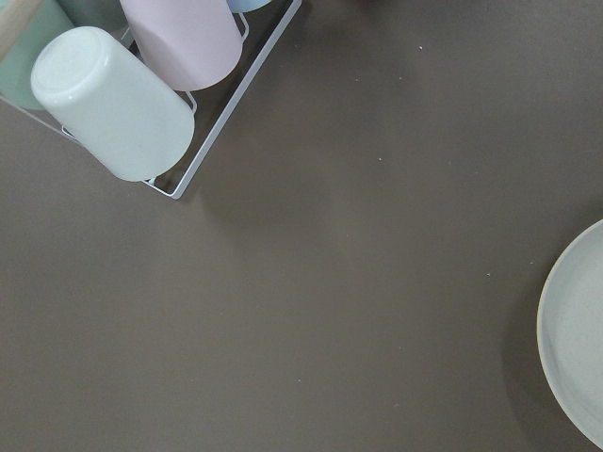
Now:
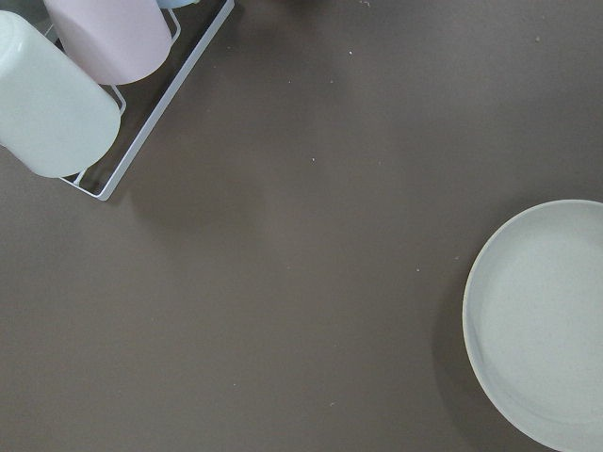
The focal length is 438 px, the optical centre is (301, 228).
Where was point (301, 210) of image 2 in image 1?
[367, 210]
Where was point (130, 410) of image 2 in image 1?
[201, 399]
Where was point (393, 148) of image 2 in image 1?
[464, 146]
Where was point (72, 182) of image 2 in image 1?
[147, 181]
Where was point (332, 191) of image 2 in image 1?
[399, 191]
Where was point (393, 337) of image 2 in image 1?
[460, 343]
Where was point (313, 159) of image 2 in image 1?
[380, 159]
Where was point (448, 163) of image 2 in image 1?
[525, 162]
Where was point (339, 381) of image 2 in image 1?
[403, 385]
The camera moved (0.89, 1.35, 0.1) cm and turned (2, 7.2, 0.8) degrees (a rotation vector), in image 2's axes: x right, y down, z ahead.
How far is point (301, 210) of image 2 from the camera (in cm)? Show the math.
Same point in image 1: (367, 210)
Lens distortion: small
Corrected for the turn = (367, 210) rotated by (-2, -7.2, -0.8) degrees = (311, 225)
Disparity in y = 225 - 210 = 15 px
Pixels from centre = 225 - 228 = -3 px
Depth = (focal length * move down - pixels from centre * move ahead) / disparity = (438 * 1.35 - (-3) * 0.1) / 15 = (591.3 - (-0.3)) / 15 = 591.6 / 15 = 39.4 cm
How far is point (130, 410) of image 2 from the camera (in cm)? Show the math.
Same point in image 1: (201, 399)
Lens distortion: small
Corrected for the turn = (201, 399) rotated by (-2, -7.2, -0.8) degrees = (142, 426)
Disparity in y = 426 - 410 = 16 px
Pixels from centre = 426 - 228 = 198 px
Depth = (focal length * move down - pixels from centre * move ahead) / disparity = (438 * 1.35 - 198 * 0.1) / 16 = (591.3 - 19.8) / 16 = 571.5 / 16 = 35.7 cm
